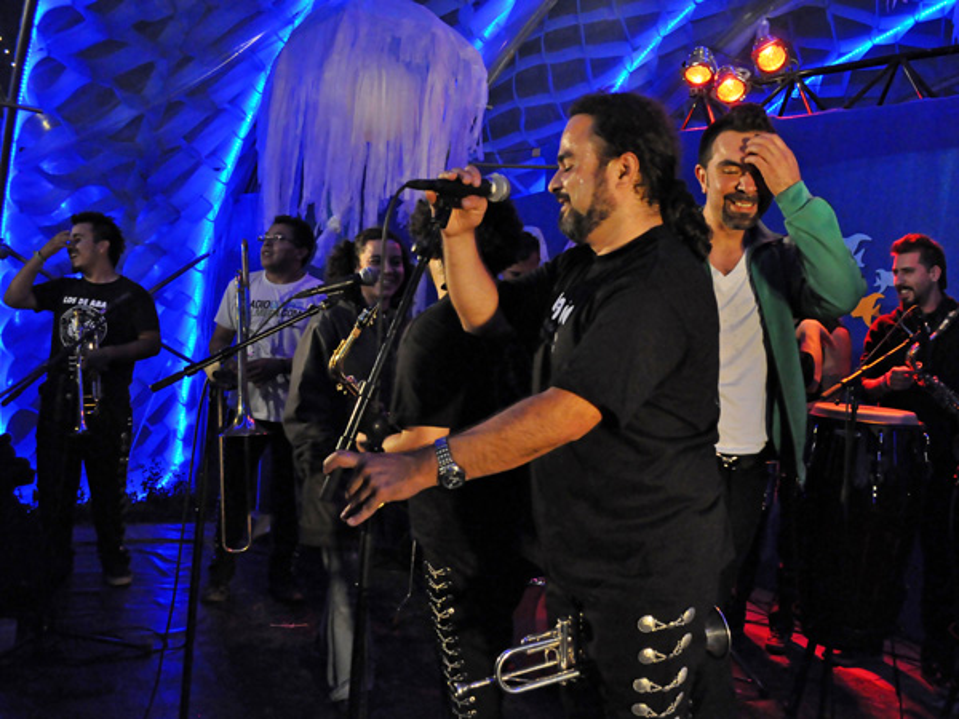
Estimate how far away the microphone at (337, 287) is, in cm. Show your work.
Edge pixels: (294, 298), (379, 270)
Actual size parallel to the image plane: about 23.0 cm
Size in pixels = sqrt((379 - 294)^2 + (298 - 270)^2) = 89 px
Focal length: about 830 px
Distance from the camera = focal length * actual size / size in pixels = 830 * 23.0 / 89 = 214.5 cm
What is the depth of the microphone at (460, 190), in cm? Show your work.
Edge pixels: (404, 187), (509, 180)
Actual size parallel to the image plane: about 20.8 cm
Size in pixels = sqrt((509 - 404)^2 + (187 - 180)^2) = 105 px
Distance from the camera = focal length * actual size / size in pixels = 830 * 20.8 / 105 = 164.4 cm
